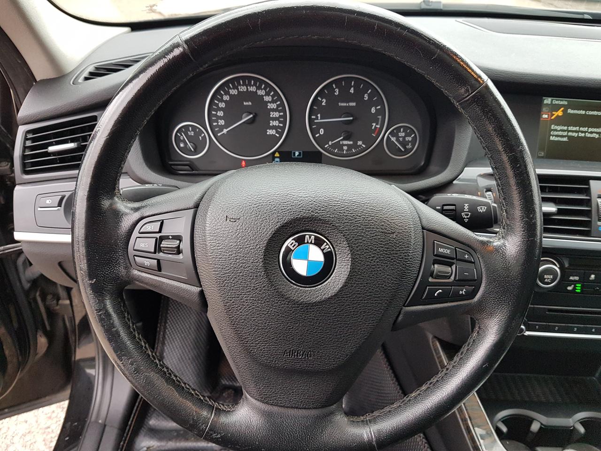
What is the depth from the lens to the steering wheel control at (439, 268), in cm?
38.4
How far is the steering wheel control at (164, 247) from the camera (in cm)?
37.6
